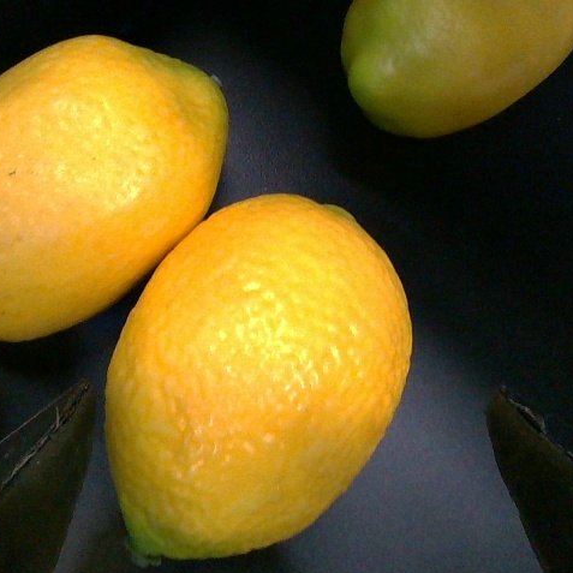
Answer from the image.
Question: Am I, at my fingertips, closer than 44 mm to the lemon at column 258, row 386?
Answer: yep

